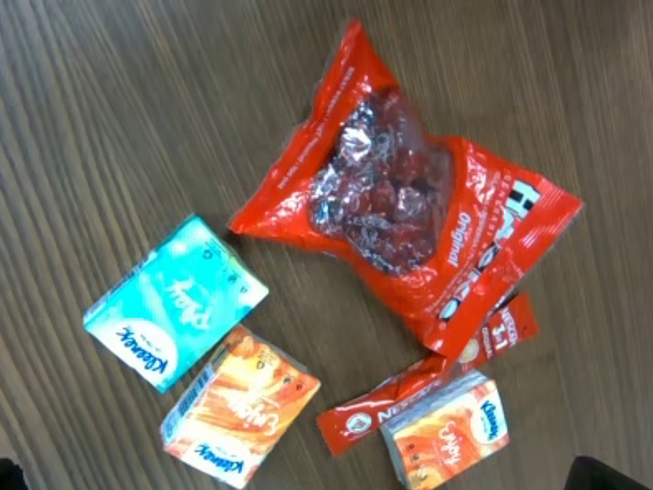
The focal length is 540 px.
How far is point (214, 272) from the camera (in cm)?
25.4
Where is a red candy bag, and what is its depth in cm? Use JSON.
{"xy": [388, 197], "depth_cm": 26.3}
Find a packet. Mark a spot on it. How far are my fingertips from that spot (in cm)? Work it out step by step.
Where the fingertips would meet: at (291, 489), depth ≈ 9.5 cm
Packet: at (237, 408), depth ≈ 27.6 cm
Ahead = object depth - fingertip depth = 27.6 - 9.5 = 18.1 cm
Right of the fingertips ≈ -2.9 cm
Down from the fingertips ≈ 2.2 cm
Distance = √(ahead² + right² + down²) = √(18.1² + (-2.9)² + 2.2²) = 18.5 cm
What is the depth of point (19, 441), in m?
0.275
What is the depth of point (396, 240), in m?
0.267
